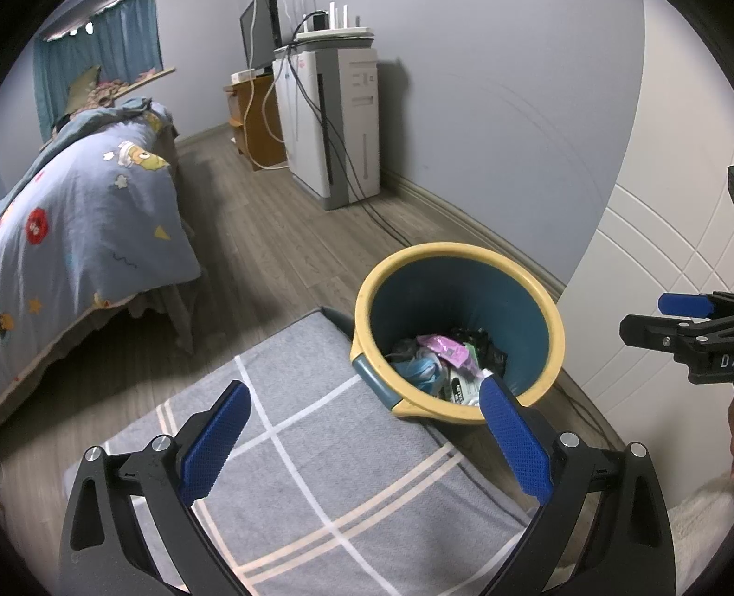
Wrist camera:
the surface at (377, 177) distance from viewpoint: 99.7 cm
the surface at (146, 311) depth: 68.4 cm
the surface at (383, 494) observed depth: 21.9 cm
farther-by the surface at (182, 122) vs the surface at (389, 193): 94.4 cm
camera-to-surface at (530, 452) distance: 6.5 cm
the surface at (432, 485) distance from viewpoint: 21.9 cm
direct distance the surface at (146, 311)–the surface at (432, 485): 88.2 cm
